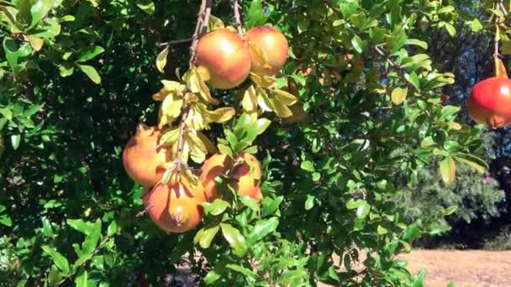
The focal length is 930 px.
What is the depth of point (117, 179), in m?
1.970
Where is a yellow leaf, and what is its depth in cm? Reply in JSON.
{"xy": [199, 86], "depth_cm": 129.2}
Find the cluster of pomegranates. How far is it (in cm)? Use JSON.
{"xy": [183, 193], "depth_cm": 129.1}
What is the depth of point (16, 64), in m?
1.462
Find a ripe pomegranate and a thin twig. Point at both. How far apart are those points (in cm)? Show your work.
Ripe pomegranate: pixel (176, 206), depth: about 128.6 cm
Thin twig: pixel (175, 42), depth: about 138.2 cm
Offset across the image: about 23.7 cm
Depth offset = 138.2 - 128.6 = 9.6 cm
Total distance = sqrt(offset across the image^2 + depth offset^2) = sqrt(23.7^2 + 9.6^2) = 25.6 cm
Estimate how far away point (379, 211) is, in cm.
190.1
